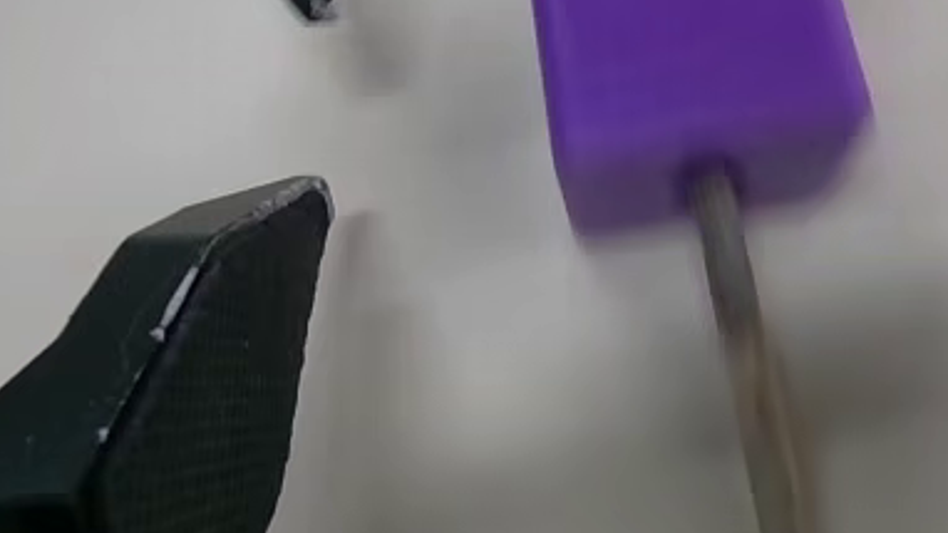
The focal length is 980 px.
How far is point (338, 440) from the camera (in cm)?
10.7
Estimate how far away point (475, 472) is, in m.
0.10
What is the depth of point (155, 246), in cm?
7.4
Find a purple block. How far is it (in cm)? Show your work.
Position in the image: (696, 38)
Opposite edges: (544, 69), (845, 19)
Span in the image = √((845 - 544)² + (69 - 19)²) = 305 px
True span ≈ 2.9 cm
Distance = focal length · true span / span in the image = 980 · 2.9 / 305 = 9.3 cm
